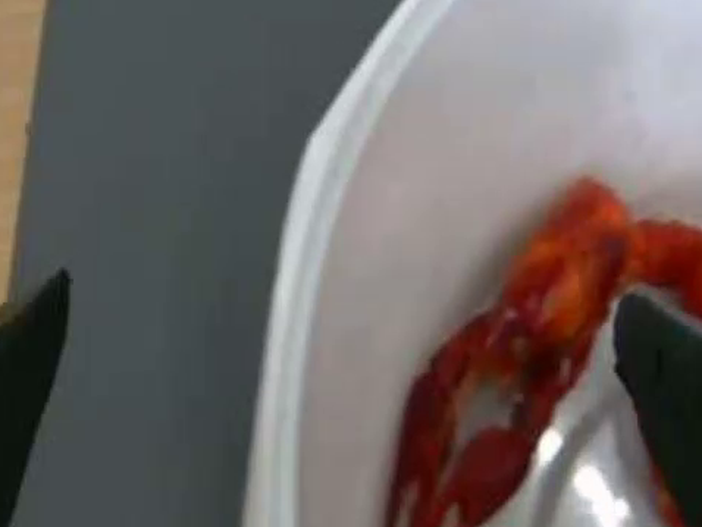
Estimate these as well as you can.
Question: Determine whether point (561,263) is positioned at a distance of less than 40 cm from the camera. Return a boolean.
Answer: True

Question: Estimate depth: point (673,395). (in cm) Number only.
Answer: 11.7

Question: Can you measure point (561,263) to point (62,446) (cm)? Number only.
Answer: 14.8

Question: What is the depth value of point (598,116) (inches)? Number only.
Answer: 7.6

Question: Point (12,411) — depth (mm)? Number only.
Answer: 104

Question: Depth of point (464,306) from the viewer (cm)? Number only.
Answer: 19.9

